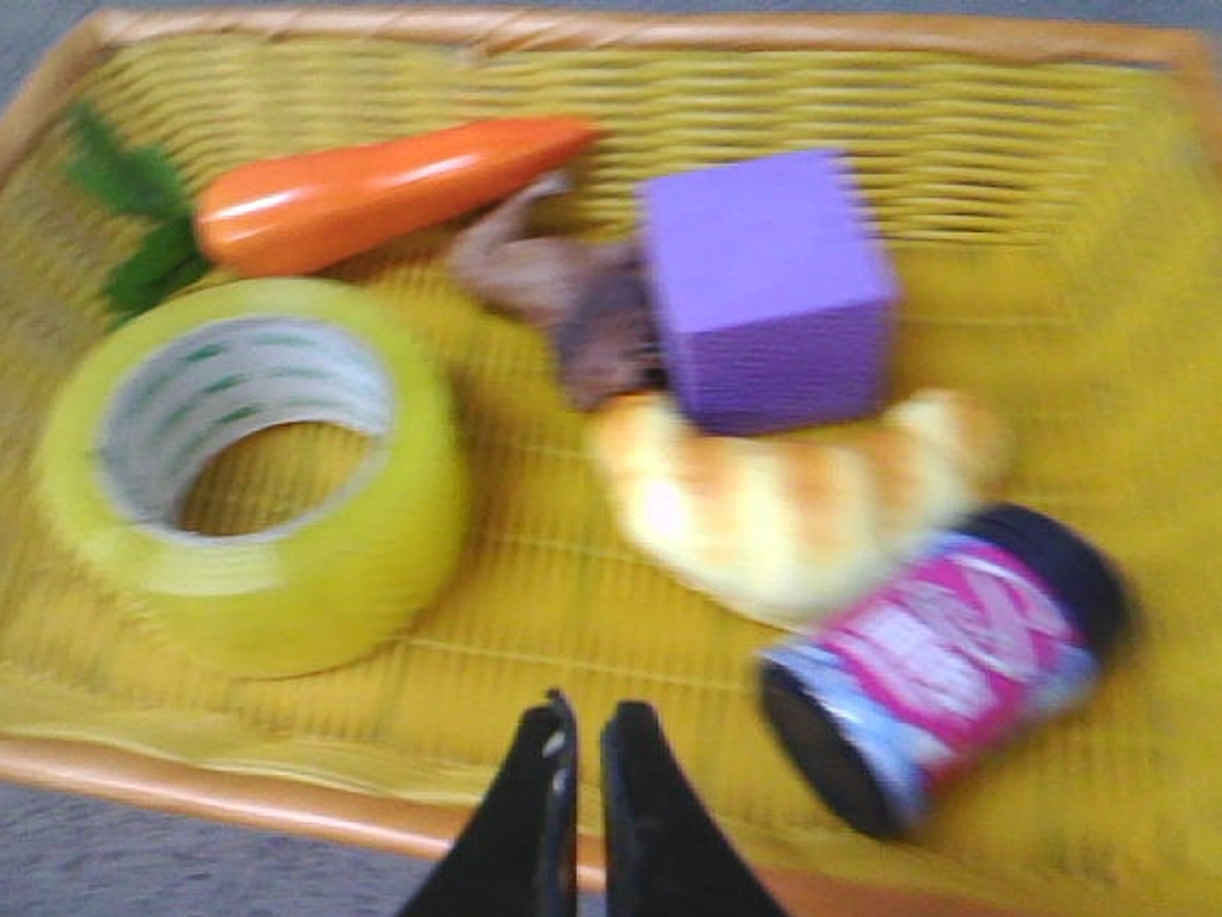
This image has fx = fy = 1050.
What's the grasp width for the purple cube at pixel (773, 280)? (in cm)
roughly 6.6 cm
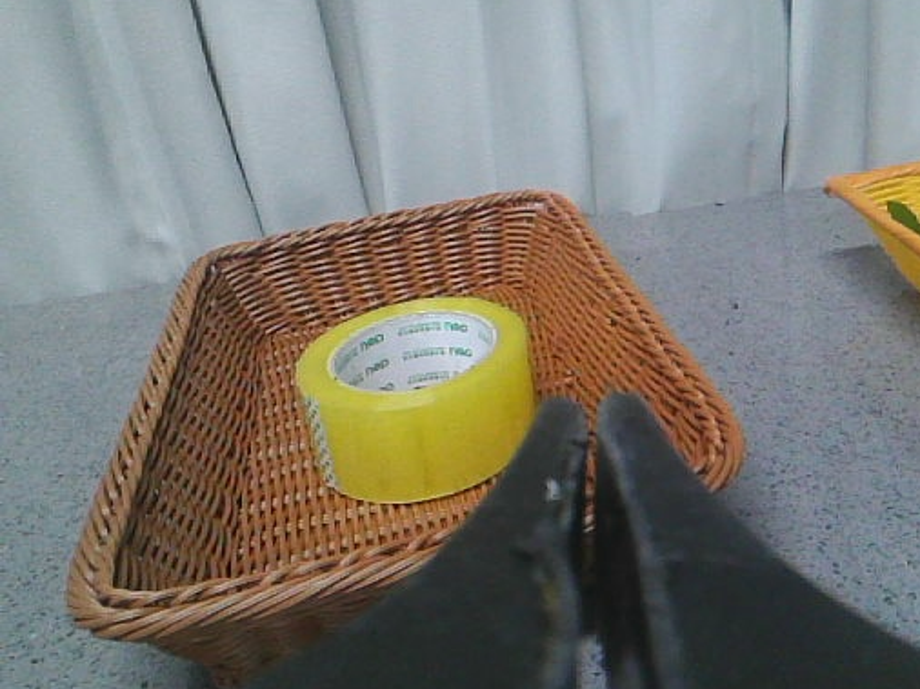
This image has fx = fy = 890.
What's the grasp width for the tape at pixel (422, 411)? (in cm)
roughly 10.2 cm
